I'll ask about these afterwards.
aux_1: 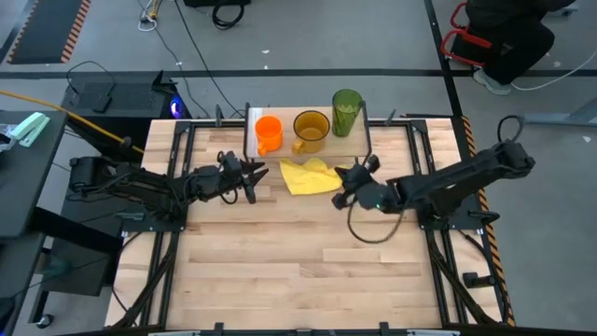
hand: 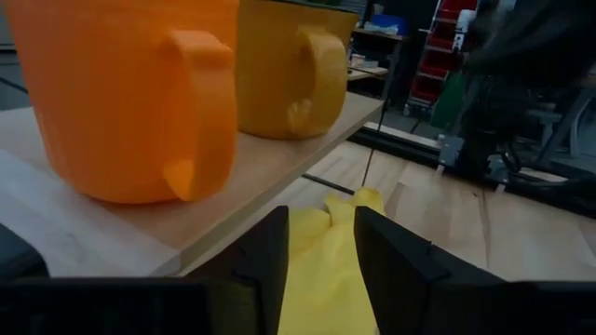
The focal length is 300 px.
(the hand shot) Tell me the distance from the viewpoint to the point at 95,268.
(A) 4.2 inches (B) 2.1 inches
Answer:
(A)
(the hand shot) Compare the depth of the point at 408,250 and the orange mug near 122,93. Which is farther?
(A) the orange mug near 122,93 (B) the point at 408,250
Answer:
(A)
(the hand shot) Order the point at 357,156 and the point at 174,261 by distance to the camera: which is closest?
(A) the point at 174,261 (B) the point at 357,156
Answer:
(A)
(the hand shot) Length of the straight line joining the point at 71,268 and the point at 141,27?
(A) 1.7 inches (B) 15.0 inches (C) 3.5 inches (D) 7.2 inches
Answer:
(C)
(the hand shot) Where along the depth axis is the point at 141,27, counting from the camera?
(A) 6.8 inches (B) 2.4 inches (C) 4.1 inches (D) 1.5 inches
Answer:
(C)
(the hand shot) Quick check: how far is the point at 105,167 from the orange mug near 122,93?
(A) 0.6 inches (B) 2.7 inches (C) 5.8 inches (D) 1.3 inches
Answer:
(D)
